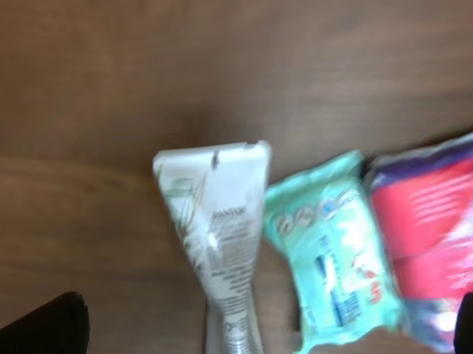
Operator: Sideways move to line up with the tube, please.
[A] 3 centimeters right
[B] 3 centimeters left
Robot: [B] 3 centimeters left
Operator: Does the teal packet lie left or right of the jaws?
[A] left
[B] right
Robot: [B] right
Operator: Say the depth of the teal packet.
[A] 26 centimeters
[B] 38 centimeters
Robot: [A] 26 centimeters
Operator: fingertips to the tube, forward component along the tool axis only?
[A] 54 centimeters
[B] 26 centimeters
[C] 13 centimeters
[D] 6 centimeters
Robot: [C] 13 centimeters
